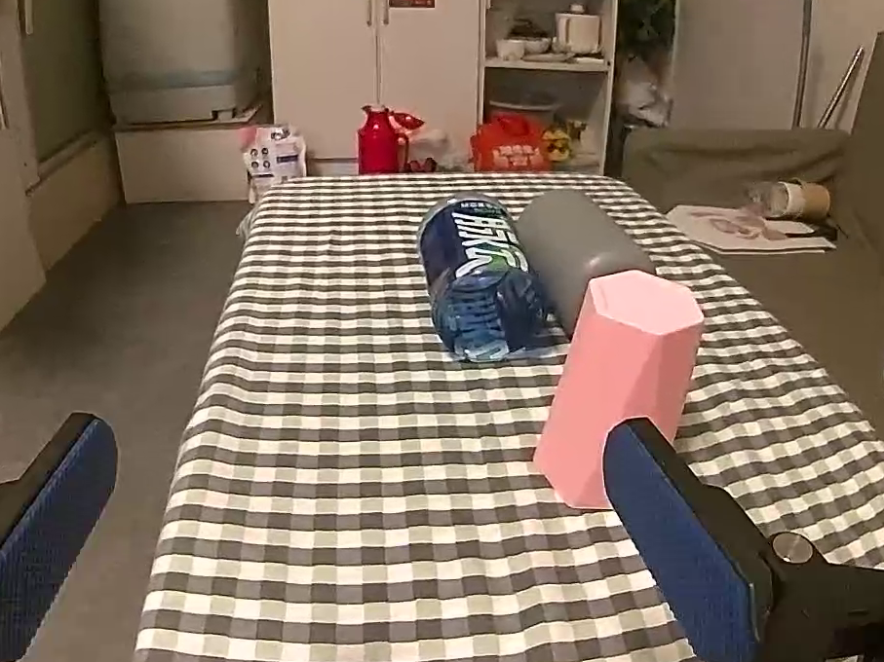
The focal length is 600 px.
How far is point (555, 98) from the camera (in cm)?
214.6
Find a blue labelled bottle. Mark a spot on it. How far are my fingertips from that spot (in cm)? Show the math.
Where the fingertips would meet: pixel (356, 407), depth ≈ 13.1 cm
Blue labelled bottle: pixel (485, 298), depth ≈ 32.7 cm
Ahead = object depth - fingertip depth = 32.7 - 13.1 = 19.6 cm
Right of the fingertips ≈ 7.1 cm
Down from the fingertips ≈ -0.8 cm
Straight-line distance = √(ahead² + right² + down²) = √(19.6² + 7.1² + (-0.8)²) = 20.9 cm
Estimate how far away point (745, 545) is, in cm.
6.2
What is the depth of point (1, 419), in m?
1.01
